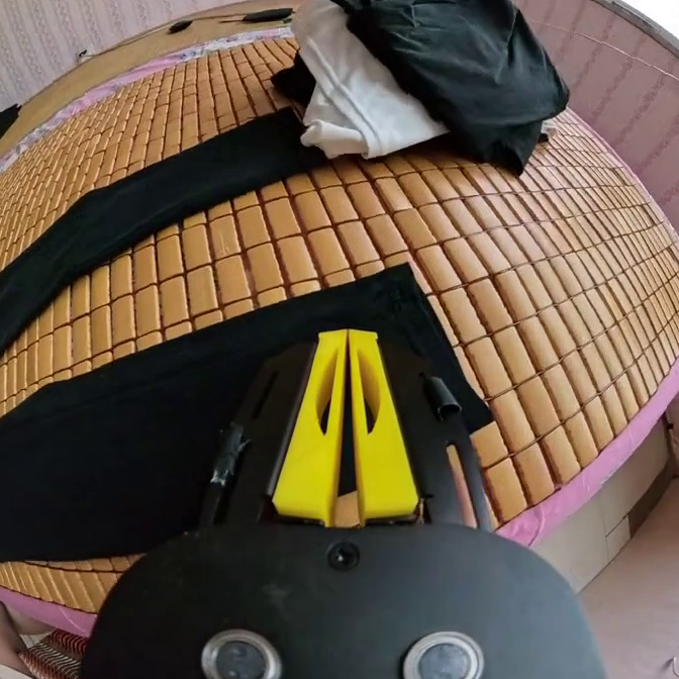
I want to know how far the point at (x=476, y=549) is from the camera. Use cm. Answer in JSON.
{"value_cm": 4}
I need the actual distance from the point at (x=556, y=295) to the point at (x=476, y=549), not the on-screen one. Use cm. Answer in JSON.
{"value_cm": 25}
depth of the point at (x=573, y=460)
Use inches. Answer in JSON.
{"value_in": 6}
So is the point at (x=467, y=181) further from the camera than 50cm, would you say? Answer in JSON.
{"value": false}
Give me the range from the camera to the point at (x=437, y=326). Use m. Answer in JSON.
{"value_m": 0.20}
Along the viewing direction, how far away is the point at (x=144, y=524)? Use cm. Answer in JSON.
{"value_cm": 15}
